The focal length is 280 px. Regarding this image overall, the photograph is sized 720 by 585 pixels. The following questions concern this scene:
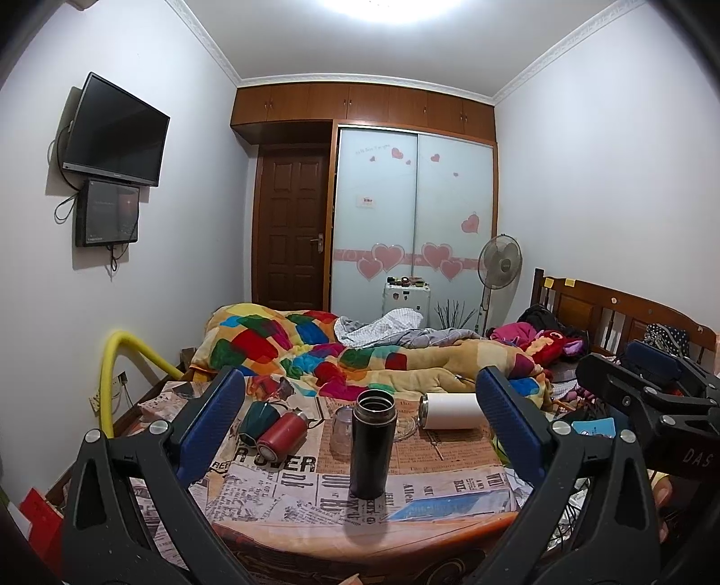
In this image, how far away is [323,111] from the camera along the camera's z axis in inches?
82.82

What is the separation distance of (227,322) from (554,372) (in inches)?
57.68

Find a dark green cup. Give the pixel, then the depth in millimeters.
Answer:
[257, 418], 483 millimeters

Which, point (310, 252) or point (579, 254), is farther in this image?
point (310, 252)

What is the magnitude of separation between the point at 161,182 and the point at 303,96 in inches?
60.19

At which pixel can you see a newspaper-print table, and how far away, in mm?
[279, 495], 362 mm

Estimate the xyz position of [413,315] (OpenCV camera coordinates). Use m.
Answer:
(0.273, 0.131, 1.418)

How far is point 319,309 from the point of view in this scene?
9.830 feet

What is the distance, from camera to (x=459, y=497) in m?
0.36

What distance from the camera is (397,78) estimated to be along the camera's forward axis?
2015 mm

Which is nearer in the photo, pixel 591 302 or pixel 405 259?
pixel 591 302

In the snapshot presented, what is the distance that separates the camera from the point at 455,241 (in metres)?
2.39

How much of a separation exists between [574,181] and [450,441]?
1665 millimetres

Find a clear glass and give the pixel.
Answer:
(341, 425)

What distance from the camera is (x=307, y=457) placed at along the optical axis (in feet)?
1.52

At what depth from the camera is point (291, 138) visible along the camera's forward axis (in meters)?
2.58

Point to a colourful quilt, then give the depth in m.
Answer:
(314, 351), 1.119 m

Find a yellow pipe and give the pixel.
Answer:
(106, 375)

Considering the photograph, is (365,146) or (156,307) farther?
(365,146)

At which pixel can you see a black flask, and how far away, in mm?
(373, 443), 337 mm

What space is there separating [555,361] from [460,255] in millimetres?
1499

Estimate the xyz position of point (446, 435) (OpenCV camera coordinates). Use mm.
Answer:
(189, 319, 530)

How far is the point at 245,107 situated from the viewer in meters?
2.05
